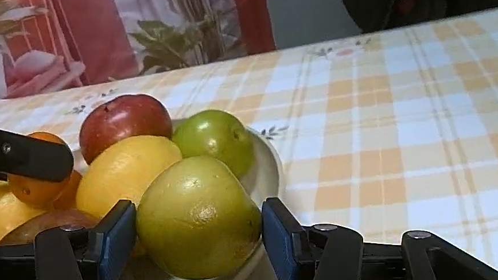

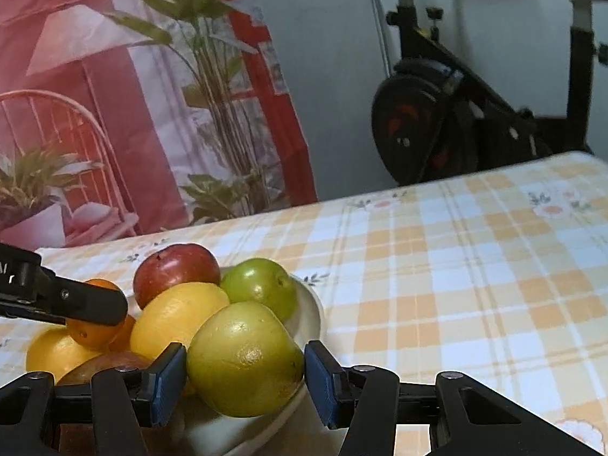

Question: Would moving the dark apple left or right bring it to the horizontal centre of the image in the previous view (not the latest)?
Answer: Right.

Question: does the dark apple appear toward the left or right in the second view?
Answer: Left.

